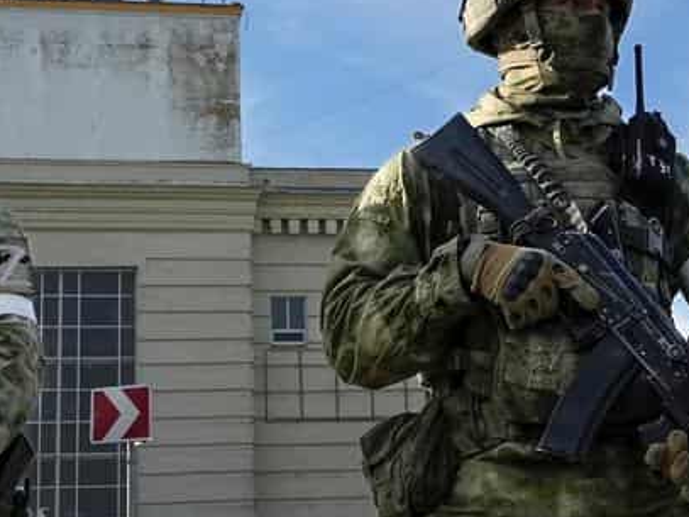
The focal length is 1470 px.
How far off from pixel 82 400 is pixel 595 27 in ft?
77.8

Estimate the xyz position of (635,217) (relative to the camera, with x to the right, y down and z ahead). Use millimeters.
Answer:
(617, -86, 3117)

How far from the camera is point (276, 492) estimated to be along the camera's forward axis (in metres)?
27.5

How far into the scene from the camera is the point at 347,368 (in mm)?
2973

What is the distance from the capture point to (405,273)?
2.97 meters

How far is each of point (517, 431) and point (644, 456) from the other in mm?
249

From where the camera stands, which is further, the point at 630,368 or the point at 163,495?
the point at 163,495

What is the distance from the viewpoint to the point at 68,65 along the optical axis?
28517 mm

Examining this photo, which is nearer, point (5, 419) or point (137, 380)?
point (5, 419)

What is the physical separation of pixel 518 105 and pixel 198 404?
78.9 ft

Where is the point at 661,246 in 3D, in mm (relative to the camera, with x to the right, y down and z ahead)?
(673, -25, 3125)

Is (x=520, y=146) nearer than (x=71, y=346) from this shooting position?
Yes

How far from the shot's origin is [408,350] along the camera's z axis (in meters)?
2.87

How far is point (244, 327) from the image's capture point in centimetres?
2736

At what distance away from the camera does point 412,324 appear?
286 cm

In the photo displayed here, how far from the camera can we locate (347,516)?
2776cm

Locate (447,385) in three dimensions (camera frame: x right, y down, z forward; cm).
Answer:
(21, 26, 296)

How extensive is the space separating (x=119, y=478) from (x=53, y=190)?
551 centimetres

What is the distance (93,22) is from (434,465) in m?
27.0

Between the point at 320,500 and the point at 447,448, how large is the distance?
989 inches

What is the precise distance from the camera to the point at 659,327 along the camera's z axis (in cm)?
286
